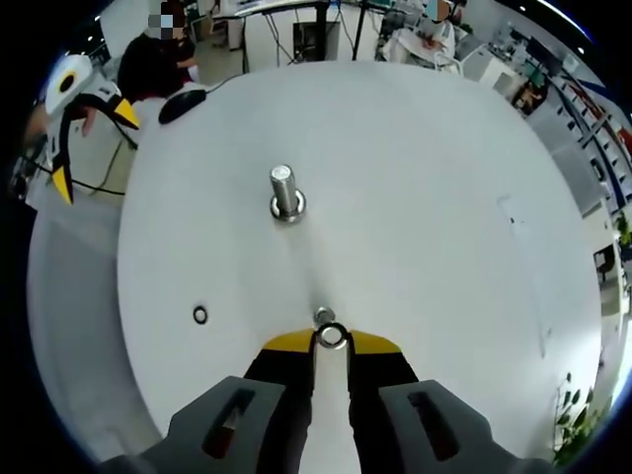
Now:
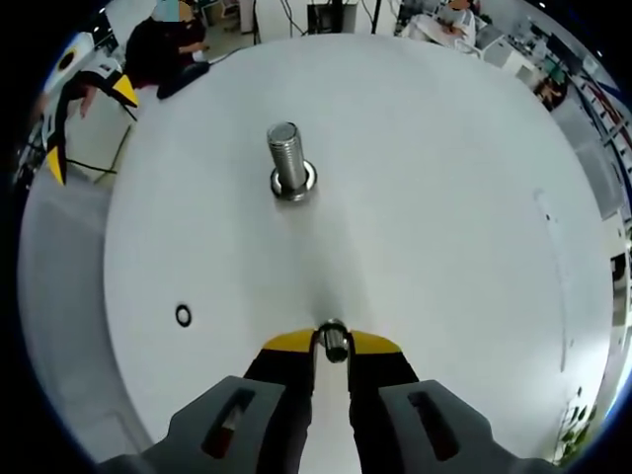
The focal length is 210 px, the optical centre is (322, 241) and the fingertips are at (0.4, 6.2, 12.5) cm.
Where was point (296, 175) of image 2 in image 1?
[290, 201]
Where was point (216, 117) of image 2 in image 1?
[217, 145]
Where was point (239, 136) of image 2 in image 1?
[239, 165]
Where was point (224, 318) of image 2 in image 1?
[236, 315]
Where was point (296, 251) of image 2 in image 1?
[293, 261]
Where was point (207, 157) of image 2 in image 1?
[212, 182]
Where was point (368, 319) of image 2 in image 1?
[363, 320]
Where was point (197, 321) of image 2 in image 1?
[213, 320]
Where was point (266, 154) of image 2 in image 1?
[265, 184]
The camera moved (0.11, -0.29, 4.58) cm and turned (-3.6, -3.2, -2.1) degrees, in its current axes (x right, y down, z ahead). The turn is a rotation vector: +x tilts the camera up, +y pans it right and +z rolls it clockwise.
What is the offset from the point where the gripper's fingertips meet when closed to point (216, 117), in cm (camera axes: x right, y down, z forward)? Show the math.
Match in image 1: (217, 145)
Lens distortion: too large to triangulate
Depth by eye ≈ 20.1 cm
Right of the camera ≈ -13.1 cm
Down from the camera ≈ -15.4 cm
Offset = (right, down, depth) − fingertips = (-13.1, -15.4, 20.1) − (0.4, 6.2, 12.5) = (-13.5, -21.6, 7.6) cm
Would the fingertips close on that exact spot? no
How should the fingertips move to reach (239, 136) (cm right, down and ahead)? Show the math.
Match in image 1: (239, 165)
Lens distortion: too large to triangulate
Depth by eye ≈ 18.9 cm
Right of the camera ≈ -8.8 cm
Down from the camera ≈ -11.1 cm
Offset = (right, down, depth) − fingertips = (-8.8, -11.1, 18.9) − (0.4, 6.2, 12.5) = (-9.2, -17.3, 6.4) cm
Would the fingertips close on that exact spot? no
